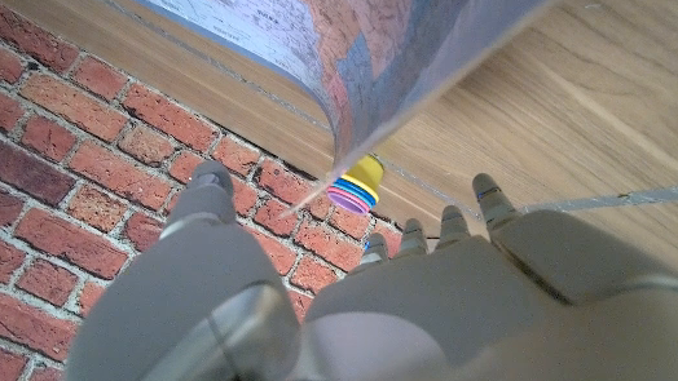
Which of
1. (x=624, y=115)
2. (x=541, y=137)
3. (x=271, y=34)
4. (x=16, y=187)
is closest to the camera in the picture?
(x=624, y=115)

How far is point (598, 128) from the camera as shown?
0.646ft

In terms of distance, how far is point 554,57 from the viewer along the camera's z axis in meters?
0.167

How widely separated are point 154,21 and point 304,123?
21.2cm

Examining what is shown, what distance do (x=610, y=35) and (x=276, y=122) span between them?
1.339 ft

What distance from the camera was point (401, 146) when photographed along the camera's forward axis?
354 mm

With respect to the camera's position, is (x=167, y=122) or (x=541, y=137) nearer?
(x=541, y=137)

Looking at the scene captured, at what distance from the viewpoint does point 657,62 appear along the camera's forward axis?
0.144 metres

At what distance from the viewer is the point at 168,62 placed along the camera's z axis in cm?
45.8

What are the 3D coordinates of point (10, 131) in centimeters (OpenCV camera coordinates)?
(-60.3, -10.2, 55.6)

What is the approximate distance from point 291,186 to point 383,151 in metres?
0.315

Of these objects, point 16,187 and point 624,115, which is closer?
point 624,115

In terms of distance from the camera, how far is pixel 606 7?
134 mm

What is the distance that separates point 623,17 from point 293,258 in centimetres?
59.2

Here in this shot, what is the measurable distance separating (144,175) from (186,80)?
0.720 feet

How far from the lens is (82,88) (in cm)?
59.0

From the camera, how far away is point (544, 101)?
0.650 ft

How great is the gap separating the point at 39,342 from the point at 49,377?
0.058 metres

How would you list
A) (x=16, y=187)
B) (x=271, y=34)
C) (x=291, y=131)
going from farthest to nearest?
1. (x=16, y=187)
2. (x=291, y=131)
3. (x=271, y=34)

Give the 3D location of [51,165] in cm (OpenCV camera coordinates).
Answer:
(-53.7, -4.3, 56.1)

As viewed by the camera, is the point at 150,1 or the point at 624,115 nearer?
the point at 624,115

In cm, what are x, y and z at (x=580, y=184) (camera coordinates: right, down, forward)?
(22.6, -0.6, 26.0)

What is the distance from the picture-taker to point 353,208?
1.452ft
